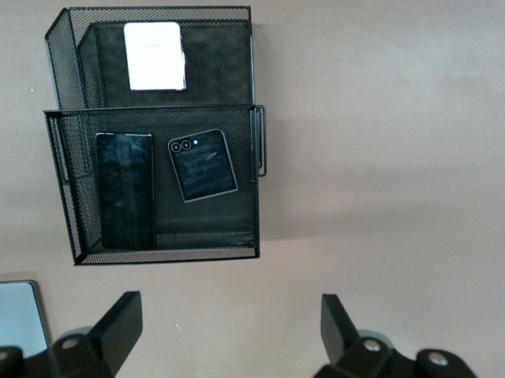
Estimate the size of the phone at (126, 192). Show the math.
Physical size ≈ 15.3 cm
Edges: (124, 134), (129, 248)
Apparent size = √((129 - 124)² + (248 - 134)²) = 114 px
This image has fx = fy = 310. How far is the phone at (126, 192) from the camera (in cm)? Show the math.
Distance = focal length × physical size / apparent size = 310 × 15.3 / 114 = 41.6 cm
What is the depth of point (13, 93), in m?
0.486
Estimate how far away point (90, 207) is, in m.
0.439
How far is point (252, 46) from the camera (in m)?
0.439
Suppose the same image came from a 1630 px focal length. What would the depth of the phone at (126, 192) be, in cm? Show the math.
Distance = focal length × physical size / apparent size = 1630 × 15.3 / 114 = 218.8 cm
